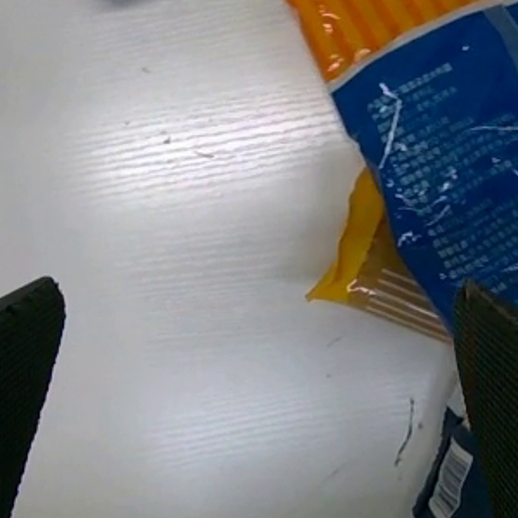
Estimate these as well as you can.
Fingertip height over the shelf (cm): 23.5
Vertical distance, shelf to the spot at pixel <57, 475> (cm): 0.0
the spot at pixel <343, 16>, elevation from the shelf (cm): 4.5
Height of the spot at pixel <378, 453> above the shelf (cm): 0.0
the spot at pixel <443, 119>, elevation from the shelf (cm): 5.4
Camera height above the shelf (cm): 38.2
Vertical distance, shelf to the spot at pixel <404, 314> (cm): 2.5
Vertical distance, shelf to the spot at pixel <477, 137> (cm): 5.5
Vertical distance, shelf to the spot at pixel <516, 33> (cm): 4.3
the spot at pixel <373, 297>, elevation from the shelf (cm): 2.6
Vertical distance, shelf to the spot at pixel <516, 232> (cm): 6.2
